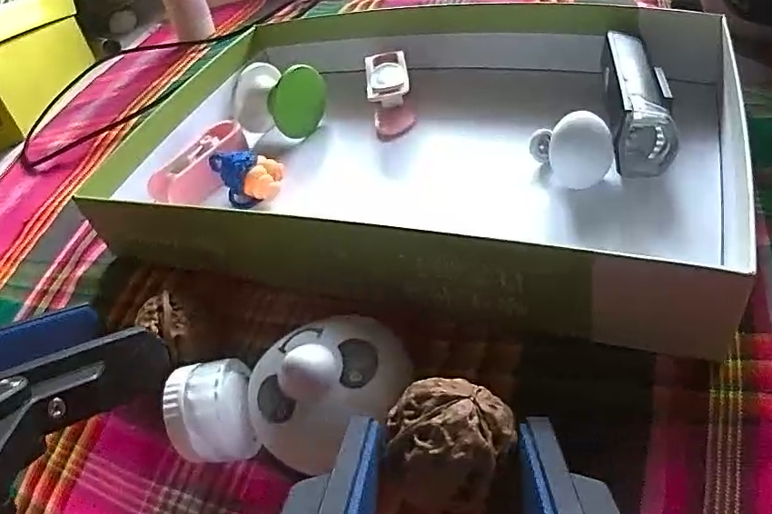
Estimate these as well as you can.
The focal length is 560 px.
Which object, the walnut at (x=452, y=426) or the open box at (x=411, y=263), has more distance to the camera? The open box, by depth.
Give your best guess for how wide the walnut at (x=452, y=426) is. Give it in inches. 1.0in or so.
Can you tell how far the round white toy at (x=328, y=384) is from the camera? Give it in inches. I'd estimate 5.2in.
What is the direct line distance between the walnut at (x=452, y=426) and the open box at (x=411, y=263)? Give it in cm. About 5.2cm apart.
